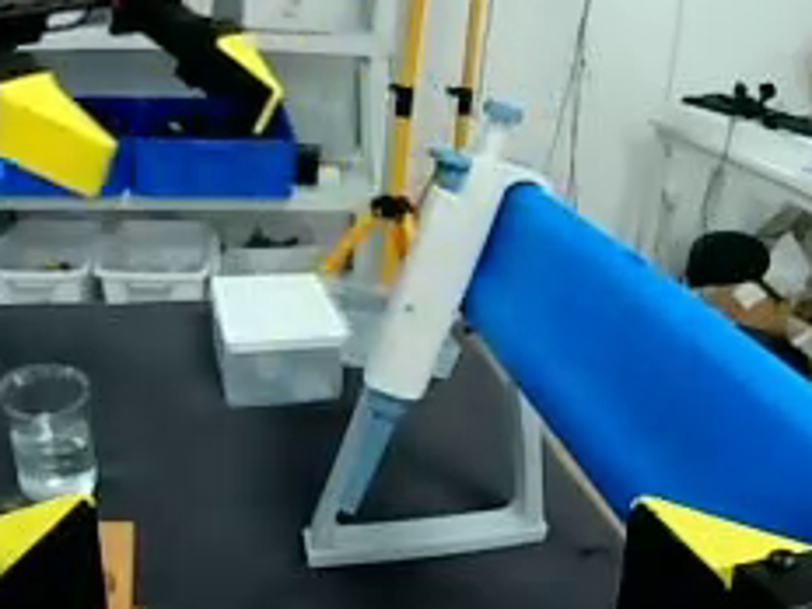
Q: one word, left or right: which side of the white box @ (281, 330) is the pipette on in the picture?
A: right
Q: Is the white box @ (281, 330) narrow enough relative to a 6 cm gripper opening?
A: no
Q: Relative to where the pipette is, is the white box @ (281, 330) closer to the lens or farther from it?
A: farther
